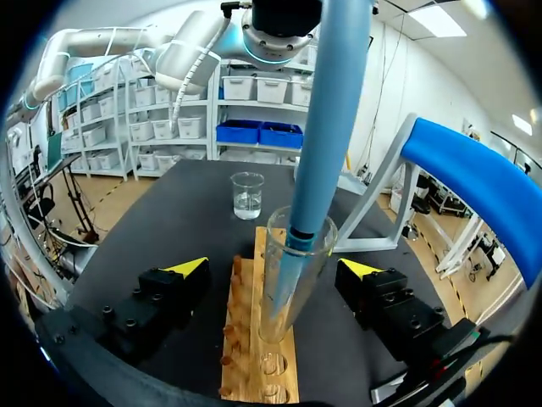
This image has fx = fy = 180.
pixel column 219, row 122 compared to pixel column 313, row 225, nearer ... pixel column 313, row 225
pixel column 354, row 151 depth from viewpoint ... 2.31 metres
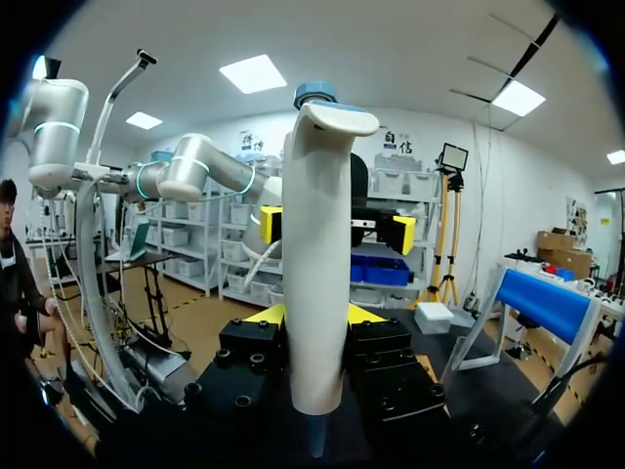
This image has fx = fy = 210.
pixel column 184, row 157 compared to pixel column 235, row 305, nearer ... pixel column 184, row 157
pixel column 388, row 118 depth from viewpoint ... 2.29 metres
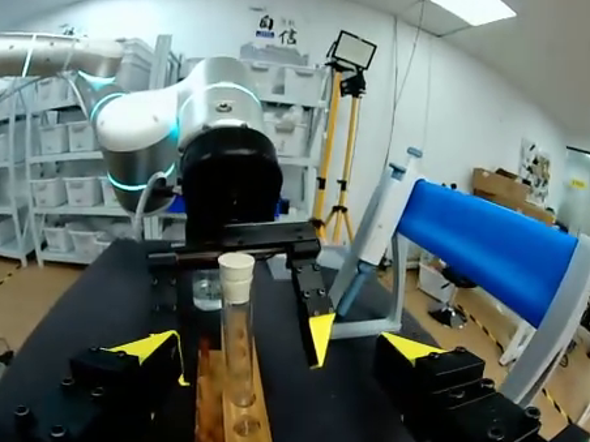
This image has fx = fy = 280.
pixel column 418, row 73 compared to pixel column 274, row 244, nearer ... pixel column 274, row 244
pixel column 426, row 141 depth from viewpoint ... 2.62 metres
